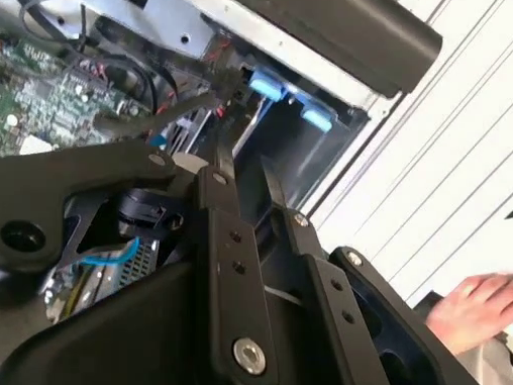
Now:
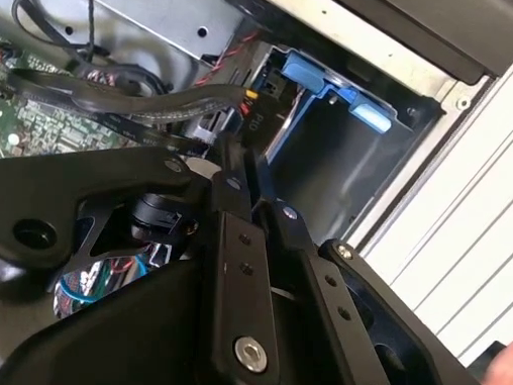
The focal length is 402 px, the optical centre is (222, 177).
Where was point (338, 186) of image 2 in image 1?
[295, 170]
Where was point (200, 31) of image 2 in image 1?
[183, 38]
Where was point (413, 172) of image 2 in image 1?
[348, 161]
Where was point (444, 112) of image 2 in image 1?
[370, 118]
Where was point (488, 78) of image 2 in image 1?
[401, 93]
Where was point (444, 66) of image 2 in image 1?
[370, 84]
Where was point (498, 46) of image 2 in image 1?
[408, 71]
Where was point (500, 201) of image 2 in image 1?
[436, 176]
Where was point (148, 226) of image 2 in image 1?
moved
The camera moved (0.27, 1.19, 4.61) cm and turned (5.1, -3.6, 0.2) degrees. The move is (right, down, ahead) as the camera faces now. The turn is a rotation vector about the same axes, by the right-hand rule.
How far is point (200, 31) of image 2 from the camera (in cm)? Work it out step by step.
Same point in image 1: (183, 38)
Lens distortion: small
Corrected for the turn = (183, 38) rotated by (-5.1, 3.6, -0.2) degrees = (209, 78)
Parallax in y = 78 - 31 = 47 px
Pixels from centre = 78 - 177 = -99 px
Depth = (focal length * move down - pixels from centre * move ahead) / parallax = (402 * 1.19 - (-99) * 4.61) / 47 = (478.38 - (-456.39)) / 47 = 934.77 / 47 = 19.9 cm
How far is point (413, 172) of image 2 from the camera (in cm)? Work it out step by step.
Same point in image 1: (348, 161)
Lens distortion: small
Corrected for the turn = (348, 161) rotated by (-5.1, 3.6, -0.2) degrees = (376, 196)
Parallax in x = 376 - 413 = -37 px
Pixels from centre = 376 - 222 = 154 px
Depth = (focal length * move right - pixels from centre * move ahead) / parallax = (402 * 0.27 - 154 * 4.61) / (-37) = (108.54 - 709.94) / (-37) = -601.4 / (-37) = 16.3 cm
